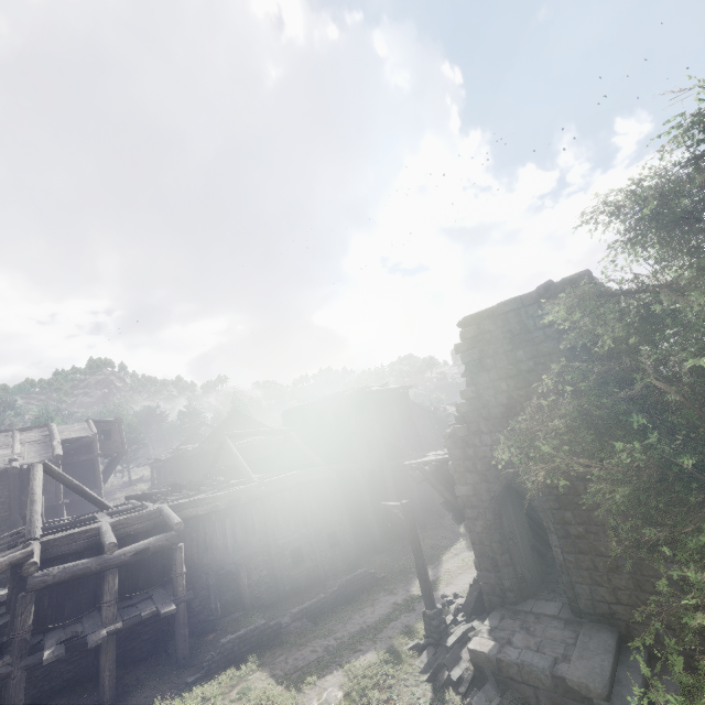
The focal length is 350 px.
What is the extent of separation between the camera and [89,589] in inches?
546

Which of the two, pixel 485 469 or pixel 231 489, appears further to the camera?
pixel 231 489

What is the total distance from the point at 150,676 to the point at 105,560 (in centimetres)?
442

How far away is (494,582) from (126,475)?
63.4 m

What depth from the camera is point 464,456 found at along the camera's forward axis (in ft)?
41.8

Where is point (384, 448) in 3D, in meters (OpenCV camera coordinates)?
(2.39, 7.09, 25.94)

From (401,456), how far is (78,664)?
2155 cm

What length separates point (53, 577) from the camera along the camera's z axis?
11.8 metres

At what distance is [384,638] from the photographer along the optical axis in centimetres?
1284

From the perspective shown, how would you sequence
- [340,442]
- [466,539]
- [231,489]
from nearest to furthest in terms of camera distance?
1. [231,489]
2. [466,539]
3. [340,442]

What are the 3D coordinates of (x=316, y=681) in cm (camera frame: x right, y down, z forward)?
(-112, 1028, 1102)

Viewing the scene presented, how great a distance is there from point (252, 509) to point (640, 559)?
634 inches

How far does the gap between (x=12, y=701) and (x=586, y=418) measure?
17.3 m

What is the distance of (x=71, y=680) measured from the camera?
12.8 meters

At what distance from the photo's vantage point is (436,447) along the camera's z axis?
33094 millimetres

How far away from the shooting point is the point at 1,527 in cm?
2188

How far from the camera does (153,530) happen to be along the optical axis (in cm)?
1568

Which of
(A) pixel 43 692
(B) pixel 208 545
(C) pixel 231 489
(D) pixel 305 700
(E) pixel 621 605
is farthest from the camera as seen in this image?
(C) pixel 231 489

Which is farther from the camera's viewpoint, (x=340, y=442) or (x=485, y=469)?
(x=340, y=442)

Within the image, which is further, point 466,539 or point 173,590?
point 466,539

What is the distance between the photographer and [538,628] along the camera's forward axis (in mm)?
10438

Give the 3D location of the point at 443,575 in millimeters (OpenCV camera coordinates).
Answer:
(4467, 10965, 17328)

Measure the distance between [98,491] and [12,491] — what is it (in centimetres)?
554
